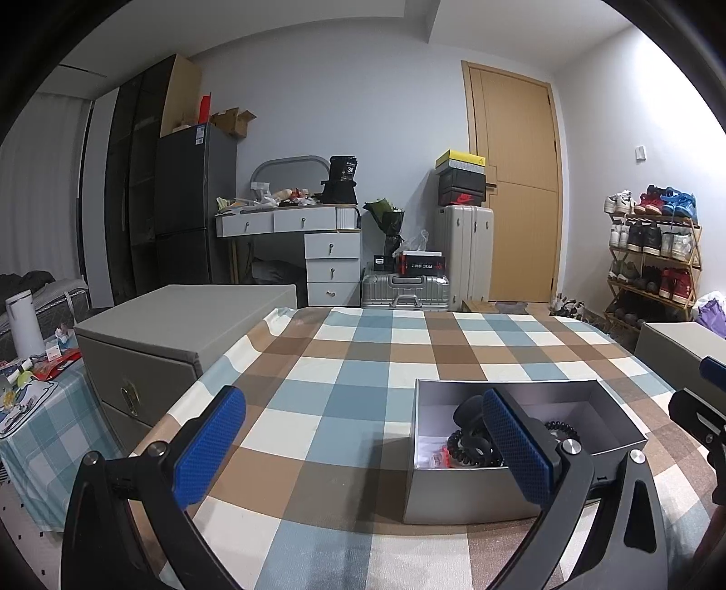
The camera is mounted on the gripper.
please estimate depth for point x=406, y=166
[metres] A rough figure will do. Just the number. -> 1.9
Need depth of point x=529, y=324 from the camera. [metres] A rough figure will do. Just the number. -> 0.5
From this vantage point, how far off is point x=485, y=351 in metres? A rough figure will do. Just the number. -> 0.4
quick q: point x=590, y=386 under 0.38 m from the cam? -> yep
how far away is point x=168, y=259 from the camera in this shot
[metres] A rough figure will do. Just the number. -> 1.7
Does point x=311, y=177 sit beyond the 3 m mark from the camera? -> nope
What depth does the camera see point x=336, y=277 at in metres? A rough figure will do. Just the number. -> 1.7
